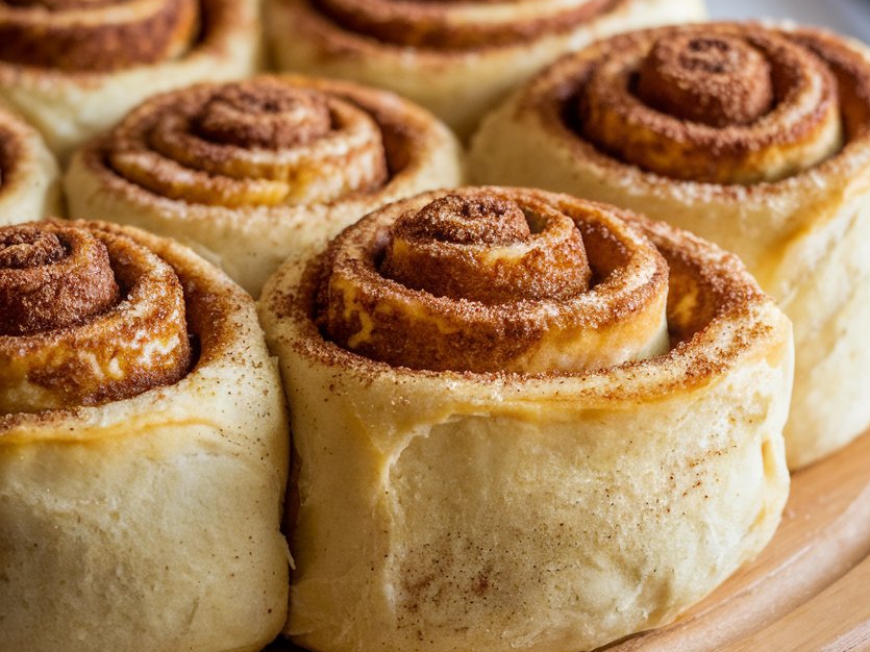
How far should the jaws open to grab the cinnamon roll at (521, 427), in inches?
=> roughly 3.3 in
